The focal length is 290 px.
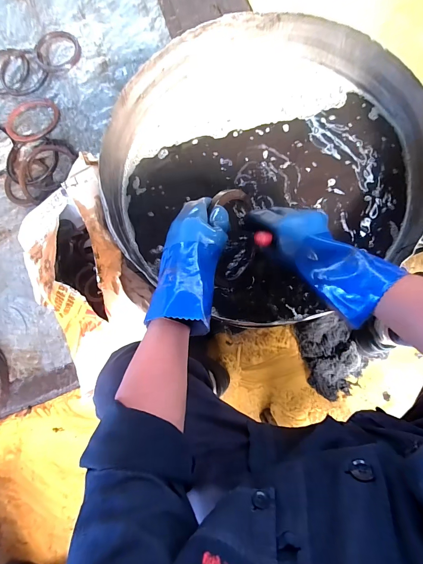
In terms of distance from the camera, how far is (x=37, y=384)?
77.3 centimetres

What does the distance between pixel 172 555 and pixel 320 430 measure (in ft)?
0.795

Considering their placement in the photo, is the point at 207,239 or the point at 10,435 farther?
the point at 10,435

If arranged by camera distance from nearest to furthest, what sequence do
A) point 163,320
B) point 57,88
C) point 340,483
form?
point 340,483
point 163,320
point 57,88

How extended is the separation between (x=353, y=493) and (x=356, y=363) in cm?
57.1

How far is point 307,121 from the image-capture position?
56.4 centimetres

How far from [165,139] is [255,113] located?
187mm

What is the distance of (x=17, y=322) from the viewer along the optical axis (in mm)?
807

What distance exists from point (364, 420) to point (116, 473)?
37.0 cm

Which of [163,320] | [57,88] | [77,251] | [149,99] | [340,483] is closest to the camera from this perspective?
[340,483]

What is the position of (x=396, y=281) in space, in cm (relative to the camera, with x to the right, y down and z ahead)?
(20.4, 0.0, 31.6)

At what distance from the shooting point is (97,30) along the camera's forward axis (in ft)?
3.007

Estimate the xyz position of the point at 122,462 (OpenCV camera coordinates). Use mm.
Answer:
(-81, 165, 262)

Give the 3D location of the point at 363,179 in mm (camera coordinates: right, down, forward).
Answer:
(287, -195, 543)

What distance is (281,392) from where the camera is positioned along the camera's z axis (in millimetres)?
780

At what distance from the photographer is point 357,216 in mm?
536

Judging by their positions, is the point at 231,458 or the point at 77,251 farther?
the point at 77,251

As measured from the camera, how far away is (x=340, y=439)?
0.359 metres

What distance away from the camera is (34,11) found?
933 mm

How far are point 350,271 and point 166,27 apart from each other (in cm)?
101.2

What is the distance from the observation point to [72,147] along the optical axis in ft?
2.829

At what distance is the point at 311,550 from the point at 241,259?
40.0 cm

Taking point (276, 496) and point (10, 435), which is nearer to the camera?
point (276, 496)
